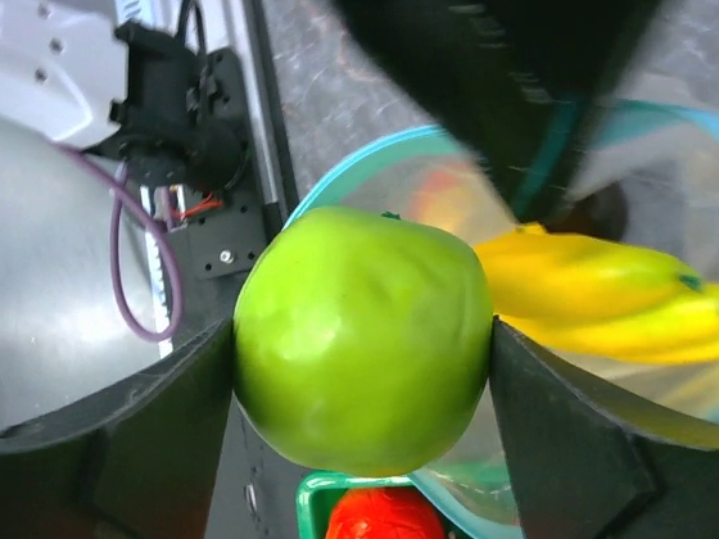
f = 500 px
(1) Estimate the true distance between the spot at pixel (31,275) and the green apple located at (360,322).
a: 229 millimeters b: 479 millimeters c: 52 millimeters d: 109 millimeters
Solution: b: 479 millimeters
(2) Guess how far the spot at pixel (675,433) is from the lens.
a: 70 millimeters b: 40 millimeters
Solution: a: 70 millimeters
(3) If I'm looking through this camera, how far away is the green apple located at (360,322)?
a: 35 millimeters b: 52 millimeters c: 120 millimeters d: 79 millimeters
Solution: c: 120 millimeters
(4) What's the camera depth reading for the spot at pixel (31,275)?
a: 1206 millimeters b: 762 millimeters c: 1908 millimeters d: 481 millimeters
Solution: d: 481 millimeters
(5) Estimate the distance between the camera and the spot at pixel (122,426).
a: 49 millimeters b: 80 millimeters
Solution: b: 80 millimeters
(6) Please report the distance between the lens and the spot at pixel (383,109).
a: 405 millimeters b: 80 millimeters c: 137 millimeters d: 236 millimeters
Solution: a: 405 millimeters
(7) How far is the spot at pixel (191,453) from where the picture was taken?
a: 54 millimeters b: 109 millimeters
Solution: b: 109 millimeters
